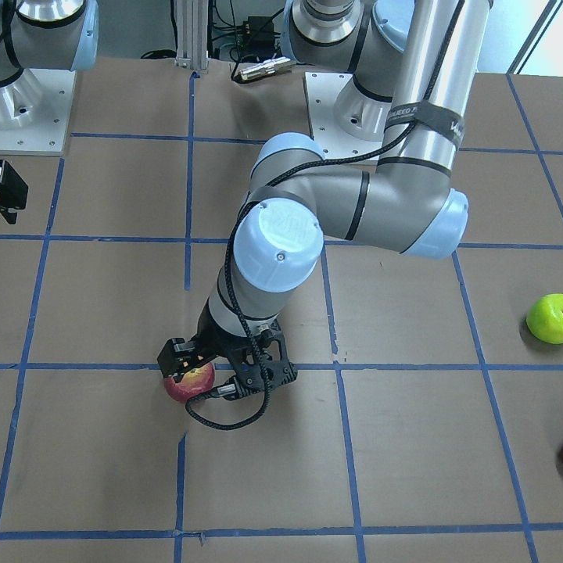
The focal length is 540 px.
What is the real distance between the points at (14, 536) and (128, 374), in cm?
26.2
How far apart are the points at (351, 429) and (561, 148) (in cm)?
77.4
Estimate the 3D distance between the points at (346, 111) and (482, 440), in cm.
65.7
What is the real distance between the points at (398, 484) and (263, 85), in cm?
83.0
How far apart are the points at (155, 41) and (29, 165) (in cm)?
146.2
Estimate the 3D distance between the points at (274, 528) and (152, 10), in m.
2.244
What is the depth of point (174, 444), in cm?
79.6
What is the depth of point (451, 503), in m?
0.769
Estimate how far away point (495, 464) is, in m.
0.799
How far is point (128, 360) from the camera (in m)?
0.857
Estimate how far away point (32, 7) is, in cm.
86.9
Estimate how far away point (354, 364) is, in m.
0.867
